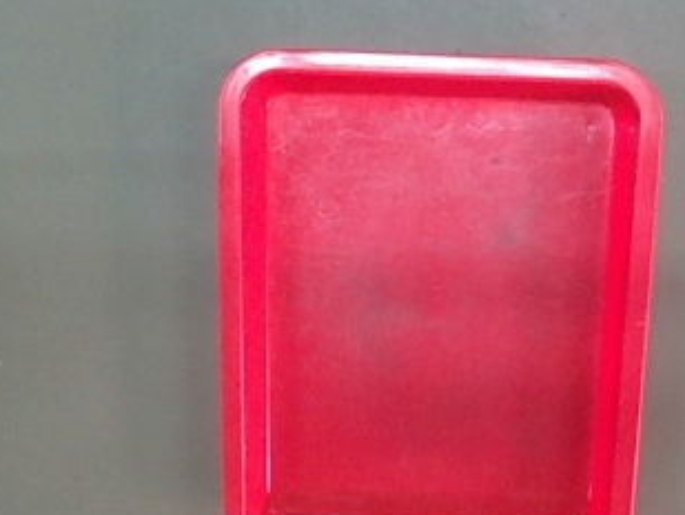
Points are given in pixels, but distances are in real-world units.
distance the spot at (588,56) and the spot at (196,118)
Use a full sentence.
=> From the spot at (588,56) to the spot at (196,118) it is 251mm.
Find the depth of the spot at (568,431). Use a full sentence.
=> The distance between the lens and the spot at (568,431) is 555mm.
Say how far the spot at (568,431) is from the spot at (244,189). Use a full sentence.
=> Taking depth into account, the spot at (568,431) and the spot at (244,189) are 262mm apart.
distance camera the spot at (588,56)
Tell me briefly.
=> The camera is separated from the spot at (588,56) by 522mm.
At what distance from the camera does the spot at (196,118) appear? Use a full sentence.
=> The estimated depth of the spot at (196,118) from the camera is 564mm.
How far does the camera sit from the spot at (244,189)? Use a full sentence.
=> The z-distance from the camera to the spot at (244,189) is 541mm.
